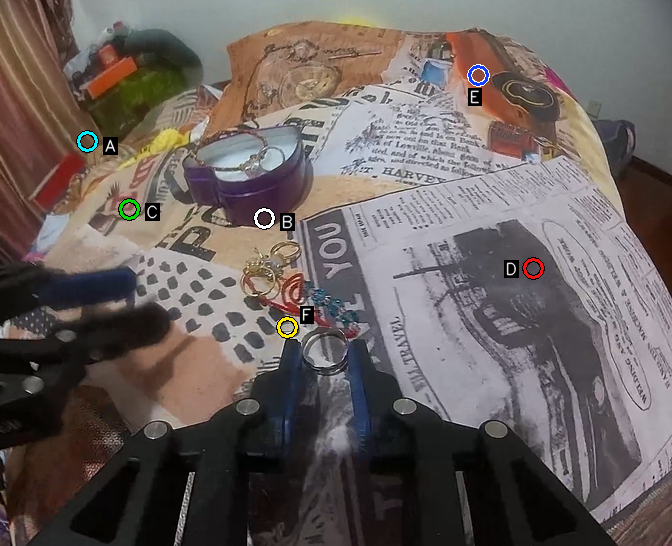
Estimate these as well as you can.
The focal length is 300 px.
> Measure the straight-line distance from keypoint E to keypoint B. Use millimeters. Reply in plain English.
They're about 561mm apart.
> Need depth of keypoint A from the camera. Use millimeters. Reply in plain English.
About 1186mm from the camera.
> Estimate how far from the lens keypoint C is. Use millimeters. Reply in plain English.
I'd estimate 269mm.
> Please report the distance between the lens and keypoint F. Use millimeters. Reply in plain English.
Approximately 142mm.
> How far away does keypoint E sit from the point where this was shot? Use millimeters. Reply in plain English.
459mm.
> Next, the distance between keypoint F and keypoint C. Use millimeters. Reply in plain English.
Best guess: 258mm.
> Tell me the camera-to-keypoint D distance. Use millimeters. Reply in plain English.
Its depth is about 143mm.
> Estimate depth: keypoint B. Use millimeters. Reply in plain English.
Looks like 194mm.
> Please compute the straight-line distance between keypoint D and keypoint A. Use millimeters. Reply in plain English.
Around 2039mm, point to point.
